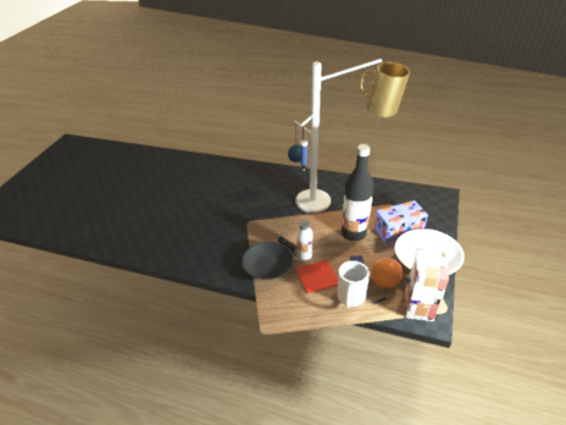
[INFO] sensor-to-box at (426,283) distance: 3.3 ft
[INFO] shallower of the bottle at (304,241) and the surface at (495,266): the bottle at (304,241)
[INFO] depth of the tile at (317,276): 4.0 ft
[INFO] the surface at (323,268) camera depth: 4.1 ft
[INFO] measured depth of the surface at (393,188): 5.0 ft
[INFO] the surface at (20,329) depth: 6.3 ft
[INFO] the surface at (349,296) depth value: 3.5 ft
